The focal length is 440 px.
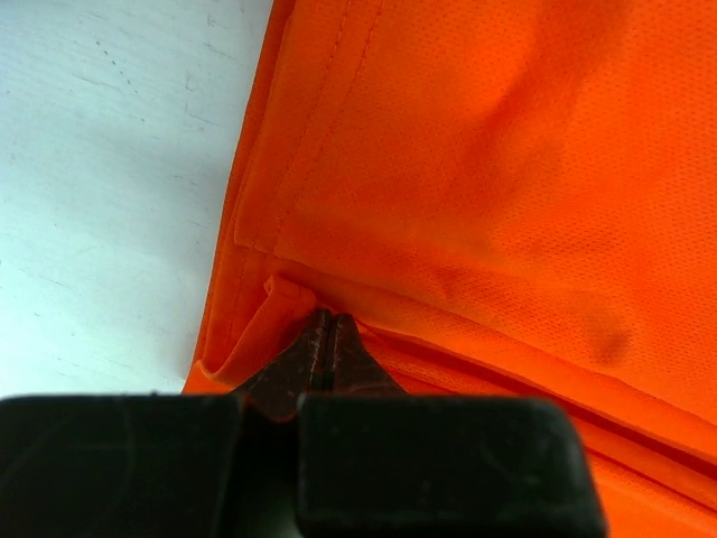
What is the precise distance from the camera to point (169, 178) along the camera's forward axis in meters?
0.139

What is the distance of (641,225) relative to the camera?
0.122 meters

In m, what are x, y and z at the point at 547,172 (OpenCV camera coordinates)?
(0.053, -0.027, 0.117)

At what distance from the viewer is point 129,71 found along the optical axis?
12.4 cm

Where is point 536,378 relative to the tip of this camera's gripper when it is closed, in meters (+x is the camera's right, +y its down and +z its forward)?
(0.070, 0.020, 0.002)

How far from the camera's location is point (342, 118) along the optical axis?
121mm

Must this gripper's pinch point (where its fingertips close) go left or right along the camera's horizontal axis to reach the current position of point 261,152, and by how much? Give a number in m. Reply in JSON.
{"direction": "left", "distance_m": 0.020}

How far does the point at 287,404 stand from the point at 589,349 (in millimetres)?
107

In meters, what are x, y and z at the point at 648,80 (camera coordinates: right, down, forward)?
(0.072, -0.047, 0.106)

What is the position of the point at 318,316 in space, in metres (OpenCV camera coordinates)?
(-0.010, 0.014, 0.139)

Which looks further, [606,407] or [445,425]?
[606,407]

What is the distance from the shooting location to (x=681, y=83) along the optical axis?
0.343ft

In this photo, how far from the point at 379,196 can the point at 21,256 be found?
0.138 meters

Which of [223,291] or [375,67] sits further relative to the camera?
[223,291]

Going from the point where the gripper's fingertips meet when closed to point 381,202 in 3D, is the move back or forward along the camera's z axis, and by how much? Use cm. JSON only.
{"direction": "back", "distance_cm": 2.1}

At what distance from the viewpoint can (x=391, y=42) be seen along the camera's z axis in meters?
0.110

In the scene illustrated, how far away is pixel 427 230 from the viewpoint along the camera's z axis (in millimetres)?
130

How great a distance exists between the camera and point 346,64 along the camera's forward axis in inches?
4.50

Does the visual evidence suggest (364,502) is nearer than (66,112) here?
Yes

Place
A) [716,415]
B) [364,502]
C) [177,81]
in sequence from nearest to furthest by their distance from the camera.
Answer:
[364,502] → [177,81] → [716,415]

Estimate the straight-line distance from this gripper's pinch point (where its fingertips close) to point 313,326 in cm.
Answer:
2.3

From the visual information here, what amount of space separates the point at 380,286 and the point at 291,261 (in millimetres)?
30

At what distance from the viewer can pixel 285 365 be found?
98 millimetres

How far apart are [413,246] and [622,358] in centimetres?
7.4

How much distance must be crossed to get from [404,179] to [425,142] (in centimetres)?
1.1

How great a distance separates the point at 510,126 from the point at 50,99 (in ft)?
0.441

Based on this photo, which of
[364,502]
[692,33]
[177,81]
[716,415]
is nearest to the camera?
[364,502]
